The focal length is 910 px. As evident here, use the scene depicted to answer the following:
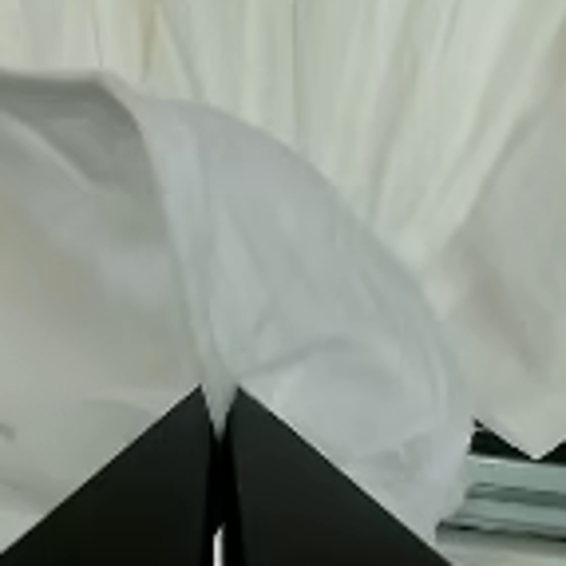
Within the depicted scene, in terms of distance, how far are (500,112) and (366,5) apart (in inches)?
2.52

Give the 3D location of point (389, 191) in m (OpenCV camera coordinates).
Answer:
(0.040, -0.035, 0.349)

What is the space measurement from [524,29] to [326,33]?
0.230 feet

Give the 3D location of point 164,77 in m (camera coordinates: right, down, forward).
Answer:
(-0.044, -0.076, 0.334)

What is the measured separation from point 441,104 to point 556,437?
132 mm

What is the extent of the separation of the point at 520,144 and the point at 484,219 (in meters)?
0.03

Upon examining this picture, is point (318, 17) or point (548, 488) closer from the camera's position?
point (318, 17)

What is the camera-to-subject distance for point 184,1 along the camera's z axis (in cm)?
32.9

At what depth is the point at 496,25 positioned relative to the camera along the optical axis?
1.085ft

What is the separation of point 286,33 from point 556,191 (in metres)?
0.11

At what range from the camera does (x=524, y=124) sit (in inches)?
13.48

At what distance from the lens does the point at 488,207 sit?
13.93 inches

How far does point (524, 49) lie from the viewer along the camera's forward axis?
0.34 metres

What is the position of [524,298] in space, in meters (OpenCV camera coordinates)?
(0.091, 0.006, 0.350)

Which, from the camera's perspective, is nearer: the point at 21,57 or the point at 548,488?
the point at 21,57

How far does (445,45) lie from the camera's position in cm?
33.1

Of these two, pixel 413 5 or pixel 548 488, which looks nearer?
pixel 413 5

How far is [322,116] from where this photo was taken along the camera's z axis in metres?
0.33

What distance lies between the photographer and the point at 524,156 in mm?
345

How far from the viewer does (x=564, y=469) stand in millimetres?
466

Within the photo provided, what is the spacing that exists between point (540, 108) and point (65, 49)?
0.580 feet
